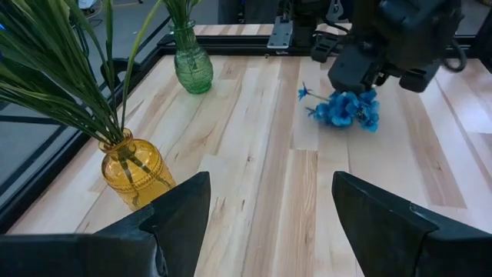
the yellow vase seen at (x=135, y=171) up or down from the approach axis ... Down.
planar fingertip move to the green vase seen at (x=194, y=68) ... Left by 0.116 m and up by 0.024 m.
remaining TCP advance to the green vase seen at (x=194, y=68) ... 0.400 m.
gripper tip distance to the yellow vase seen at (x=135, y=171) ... 0.211 m.
